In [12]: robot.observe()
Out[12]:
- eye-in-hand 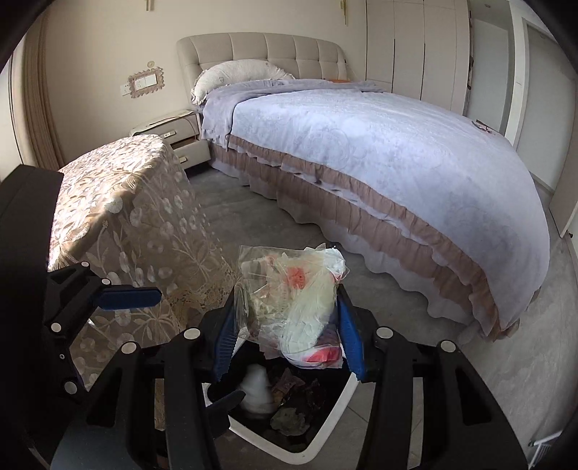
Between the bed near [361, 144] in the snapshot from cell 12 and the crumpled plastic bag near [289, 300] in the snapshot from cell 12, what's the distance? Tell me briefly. Straight line: 57.5 centimeters.
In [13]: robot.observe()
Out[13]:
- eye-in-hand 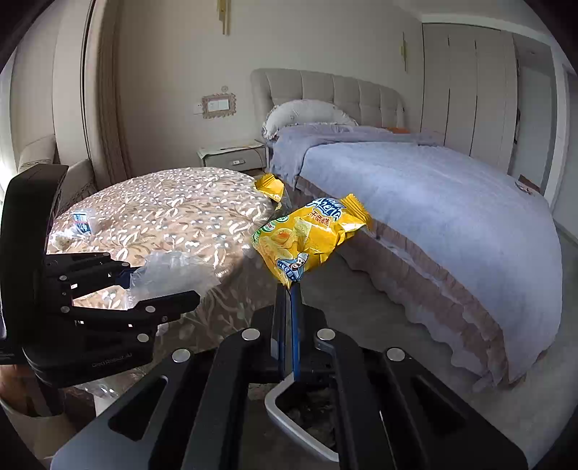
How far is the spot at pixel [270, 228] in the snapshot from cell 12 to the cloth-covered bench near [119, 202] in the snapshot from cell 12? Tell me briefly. Around 79.0 centimeters.
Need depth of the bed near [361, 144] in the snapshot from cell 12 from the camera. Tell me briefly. Around 55.2 centimeters.
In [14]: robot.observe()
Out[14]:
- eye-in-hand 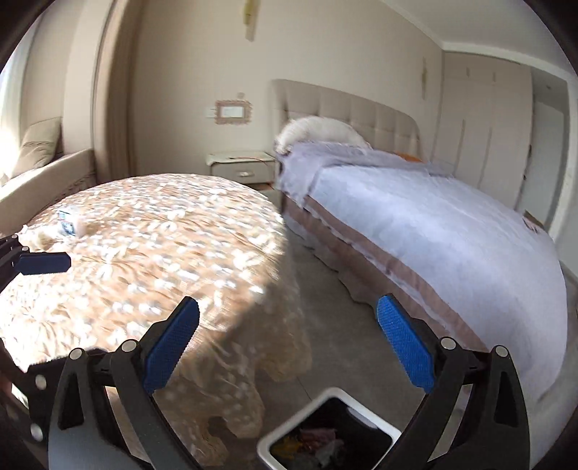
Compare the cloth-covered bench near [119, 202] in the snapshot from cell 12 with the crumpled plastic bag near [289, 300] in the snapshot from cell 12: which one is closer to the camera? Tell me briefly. The crumpled plastic bag.
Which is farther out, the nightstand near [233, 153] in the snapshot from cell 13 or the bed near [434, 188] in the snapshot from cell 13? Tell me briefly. The nightstand is more distant.
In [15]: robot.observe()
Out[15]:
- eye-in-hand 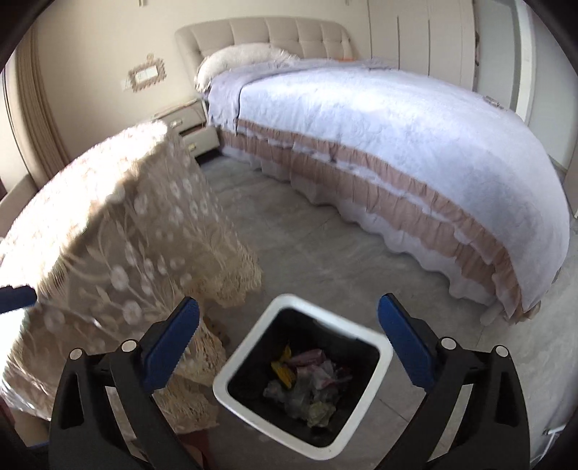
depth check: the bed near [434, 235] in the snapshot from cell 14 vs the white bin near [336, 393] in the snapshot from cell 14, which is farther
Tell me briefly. The bed, by depth.
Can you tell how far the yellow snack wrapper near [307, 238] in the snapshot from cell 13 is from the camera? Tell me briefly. Maybe 13.5 centimeters.
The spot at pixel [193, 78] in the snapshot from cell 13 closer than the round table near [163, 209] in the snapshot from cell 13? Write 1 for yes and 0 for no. 0
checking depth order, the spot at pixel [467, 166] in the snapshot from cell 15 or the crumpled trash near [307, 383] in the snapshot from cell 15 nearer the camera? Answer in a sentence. The spot at pixel [467, 166] in the snapshot from cell 15 sits closer.
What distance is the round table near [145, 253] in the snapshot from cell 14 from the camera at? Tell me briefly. Maybe 27.8 centimeters.
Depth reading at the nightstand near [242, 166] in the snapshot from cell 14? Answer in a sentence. The nightstand near [242, 166] in the snapshot from cell 14 sits about 138.1 centimeters away.
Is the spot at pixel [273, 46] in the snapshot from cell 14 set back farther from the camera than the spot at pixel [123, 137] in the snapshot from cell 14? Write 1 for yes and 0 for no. 1
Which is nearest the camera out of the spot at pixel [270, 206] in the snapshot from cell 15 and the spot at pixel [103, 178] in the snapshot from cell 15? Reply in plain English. Closer: the spot at pixel [103, 178] in the snapshot from cell 15
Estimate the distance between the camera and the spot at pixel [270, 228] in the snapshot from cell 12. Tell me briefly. Approximately 97.2 centimeters.
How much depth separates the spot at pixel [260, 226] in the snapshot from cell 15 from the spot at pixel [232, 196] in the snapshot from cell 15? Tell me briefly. Looks like 17.5 centimeters.
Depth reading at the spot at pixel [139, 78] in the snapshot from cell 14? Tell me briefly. That's 100.4 centimeters.
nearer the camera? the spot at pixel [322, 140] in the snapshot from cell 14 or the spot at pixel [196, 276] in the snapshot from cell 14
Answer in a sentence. The spot at pixel [196, 276] in the snapshot from cell 14 sits closer.
